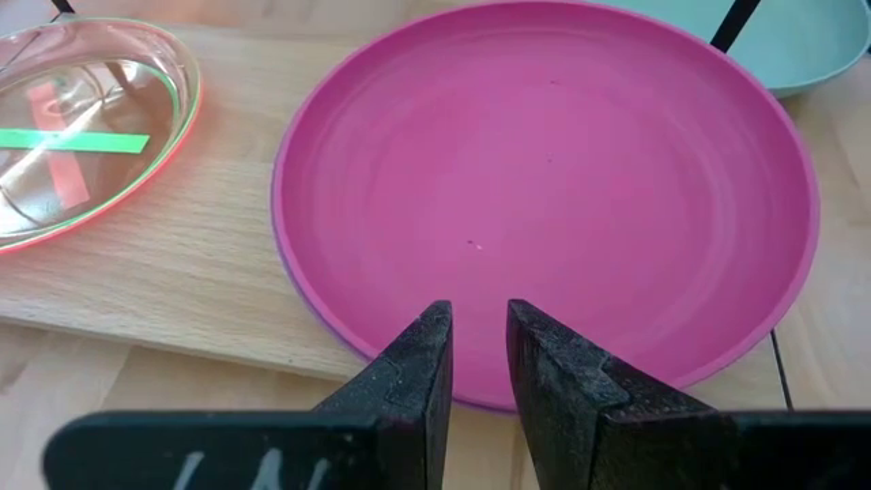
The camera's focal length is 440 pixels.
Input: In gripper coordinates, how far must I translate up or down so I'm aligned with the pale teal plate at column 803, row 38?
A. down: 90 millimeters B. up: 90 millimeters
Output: B
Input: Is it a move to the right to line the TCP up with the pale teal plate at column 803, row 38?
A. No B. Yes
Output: B
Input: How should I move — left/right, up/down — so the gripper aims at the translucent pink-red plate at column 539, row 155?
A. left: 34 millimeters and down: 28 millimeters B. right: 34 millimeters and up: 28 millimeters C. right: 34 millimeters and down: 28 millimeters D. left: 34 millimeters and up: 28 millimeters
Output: B
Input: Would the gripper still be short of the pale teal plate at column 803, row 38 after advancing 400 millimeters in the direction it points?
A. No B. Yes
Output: A
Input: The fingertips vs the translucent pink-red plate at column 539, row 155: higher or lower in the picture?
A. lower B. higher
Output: A
